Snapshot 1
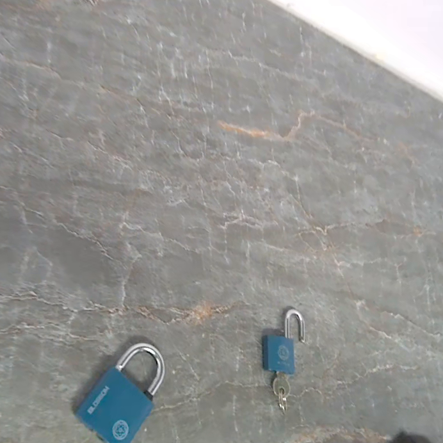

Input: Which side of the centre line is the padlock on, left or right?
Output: left
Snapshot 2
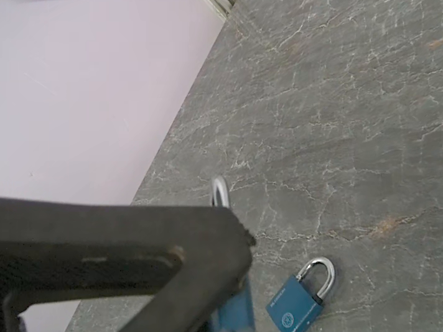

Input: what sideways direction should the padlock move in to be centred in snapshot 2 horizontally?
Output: left
